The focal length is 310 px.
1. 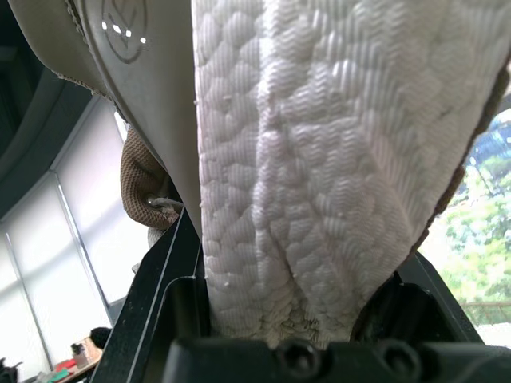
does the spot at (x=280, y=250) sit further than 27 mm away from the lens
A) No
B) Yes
B)
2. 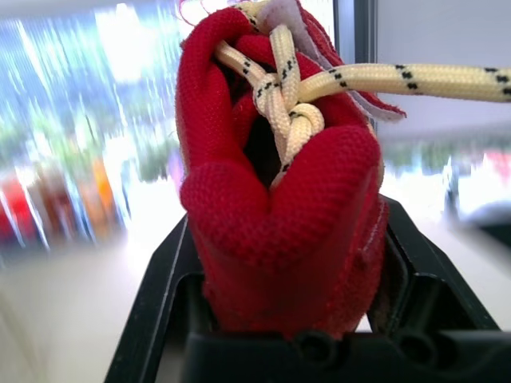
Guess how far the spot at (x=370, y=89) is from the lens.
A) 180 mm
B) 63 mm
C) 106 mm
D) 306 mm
B)
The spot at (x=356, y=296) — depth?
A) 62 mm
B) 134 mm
A)
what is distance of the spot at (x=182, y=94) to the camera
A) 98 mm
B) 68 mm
B)
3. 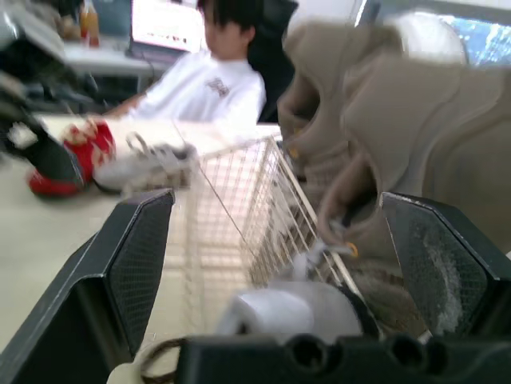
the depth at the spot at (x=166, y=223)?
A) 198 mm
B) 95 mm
B)
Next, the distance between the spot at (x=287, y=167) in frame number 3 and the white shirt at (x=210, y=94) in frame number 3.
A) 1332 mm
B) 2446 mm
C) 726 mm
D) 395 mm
C)
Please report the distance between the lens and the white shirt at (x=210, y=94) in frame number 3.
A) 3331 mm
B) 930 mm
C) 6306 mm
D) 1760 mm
B)
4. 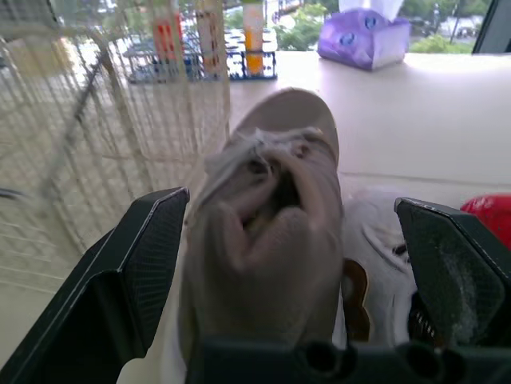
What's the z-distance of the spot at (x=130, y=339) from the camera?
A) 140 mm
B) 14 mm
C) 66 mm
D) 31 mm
C)
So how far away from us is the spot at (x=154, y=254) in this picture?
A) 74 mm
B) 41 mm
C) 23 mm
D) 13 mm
A)
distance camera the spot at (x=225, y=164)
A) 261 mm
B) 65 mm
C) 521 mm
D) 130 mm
D)
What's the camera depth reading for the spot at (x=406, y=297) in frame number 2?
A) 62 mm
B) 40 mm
A)
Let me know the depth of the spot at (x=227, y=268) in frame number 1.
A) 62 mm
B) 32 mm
A)
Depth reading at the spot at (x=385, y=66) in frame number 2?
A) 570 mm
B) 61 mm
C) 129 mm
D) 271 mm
B)
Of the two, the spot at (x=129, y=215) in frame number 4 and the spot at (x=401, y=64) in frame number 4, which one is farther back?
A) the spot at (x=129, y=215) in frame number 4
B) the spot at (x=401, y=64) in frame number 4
B)
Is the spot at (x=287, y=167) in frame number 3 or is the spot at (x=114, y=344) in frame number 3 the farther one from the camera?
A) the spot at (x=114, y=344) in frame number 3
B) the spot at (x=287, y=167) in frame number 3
B)
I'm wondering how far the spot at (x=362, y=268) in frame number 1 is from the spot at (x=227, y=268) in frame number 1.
27 mm
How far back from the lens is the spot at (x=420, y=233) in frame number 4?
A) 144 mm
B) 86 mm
B)
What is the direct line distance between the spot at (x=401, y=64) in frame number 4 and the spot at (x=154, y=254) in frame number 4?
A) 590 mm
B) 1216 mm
A)
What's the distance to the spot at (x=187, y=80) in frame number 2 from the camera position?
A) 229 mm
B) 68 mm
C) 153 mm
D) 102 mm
B)
